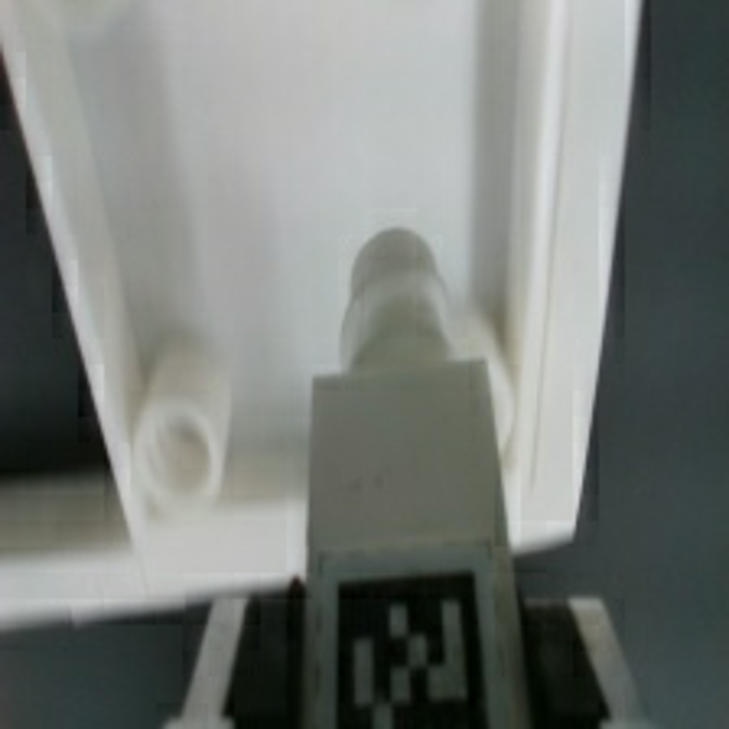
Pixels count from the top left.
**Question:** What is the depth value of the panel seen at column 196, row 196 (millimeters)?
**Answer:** 195mm

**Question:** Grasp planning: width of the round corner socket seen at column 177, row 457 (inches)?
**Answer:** 1.3in

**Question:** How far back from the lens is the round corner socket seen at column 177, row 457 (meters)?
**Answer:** 0.210m

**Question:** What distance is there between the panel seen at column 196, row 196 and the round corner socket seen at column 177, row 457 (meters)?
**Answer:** 0.060m

